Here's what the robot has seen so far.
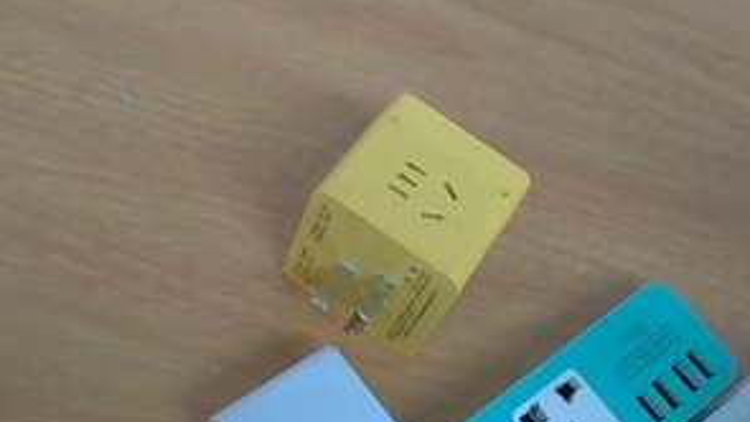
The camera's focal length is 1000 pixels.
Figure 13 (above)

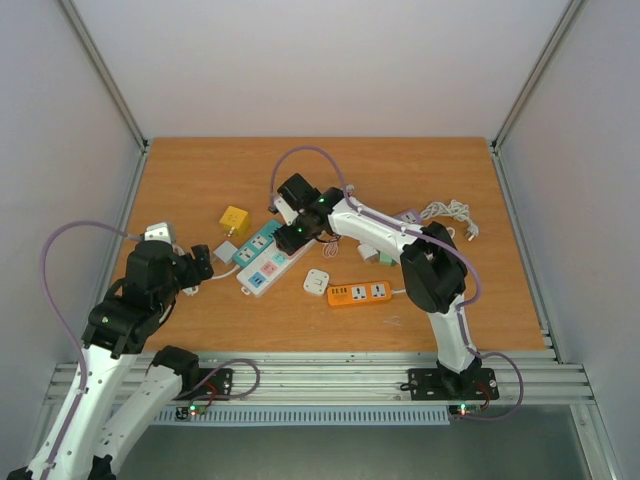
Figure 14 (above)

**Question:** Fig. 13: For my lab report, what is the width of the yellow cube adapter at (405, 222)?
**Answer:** Roughly 0.058 m.

